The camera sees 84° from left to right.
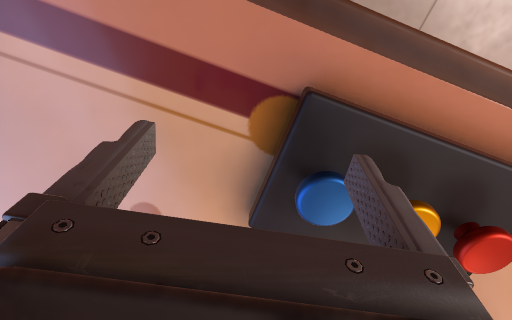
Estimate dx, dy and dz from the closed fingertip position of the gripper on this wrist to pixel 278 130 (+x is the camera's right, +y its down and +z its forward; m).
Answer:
(0.019, -0.020, 0.067)

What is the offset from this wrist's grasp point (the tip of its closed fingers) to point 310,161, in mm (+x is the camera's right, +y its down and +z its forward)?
(43, 5, 57)

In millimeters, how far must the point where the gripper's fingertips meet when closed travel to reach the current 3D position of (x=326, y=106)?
71

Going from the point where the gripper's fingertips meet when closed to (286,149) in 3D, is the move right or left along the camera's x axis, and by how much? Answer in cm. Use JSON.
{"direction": "right", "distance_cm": 2.4}

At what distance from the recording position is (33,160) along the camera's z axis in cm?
24.9

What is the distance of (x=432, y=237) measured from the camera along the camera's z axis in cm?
10.6

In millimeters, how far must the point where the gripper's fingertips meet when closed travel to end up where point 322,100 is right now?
70

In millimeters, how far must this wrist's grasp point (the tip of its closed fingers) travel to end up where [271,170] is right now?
68

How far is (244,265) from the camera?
0.066 meters

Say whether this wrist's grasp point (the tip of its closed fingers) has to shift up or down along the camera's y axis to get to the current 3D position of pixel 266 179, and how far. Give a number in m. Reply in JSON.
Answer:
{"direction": "down", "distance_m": 0.020}

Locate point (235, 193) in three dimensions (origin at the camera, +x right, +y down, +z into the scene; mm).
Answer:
(-19, 30, 260)

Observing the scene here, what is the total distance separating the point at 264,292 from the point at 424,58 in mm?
209

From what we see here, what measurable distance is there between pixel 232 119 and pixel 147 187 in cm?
10.3

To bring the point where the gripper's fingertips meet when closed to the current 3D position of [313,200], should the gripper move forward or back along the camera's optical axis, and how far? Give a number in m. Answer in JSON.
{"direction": "forward", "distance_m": 0.039}

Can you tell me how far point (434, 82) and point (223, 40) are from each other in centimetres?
15.6

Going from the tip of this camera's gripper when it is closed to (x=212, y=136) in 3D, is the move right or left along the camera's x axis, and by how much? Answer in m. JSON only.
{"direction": "left", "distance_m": 0.034}

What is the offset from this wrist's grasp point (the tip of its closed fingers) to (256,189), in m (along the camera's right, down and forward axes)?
(0.002, 0.030, 0.093)

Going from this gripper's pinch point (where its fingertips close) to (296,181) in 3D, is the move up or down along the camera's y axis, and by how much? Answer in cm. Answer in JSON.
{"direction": "down", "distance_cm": 2.1}

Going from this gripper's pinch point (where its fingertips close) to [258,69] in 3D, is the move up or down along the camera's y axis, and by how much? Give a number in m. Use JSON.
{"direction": "up", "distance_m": 0.062}

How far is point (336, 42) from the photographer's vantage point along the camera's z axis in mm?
199
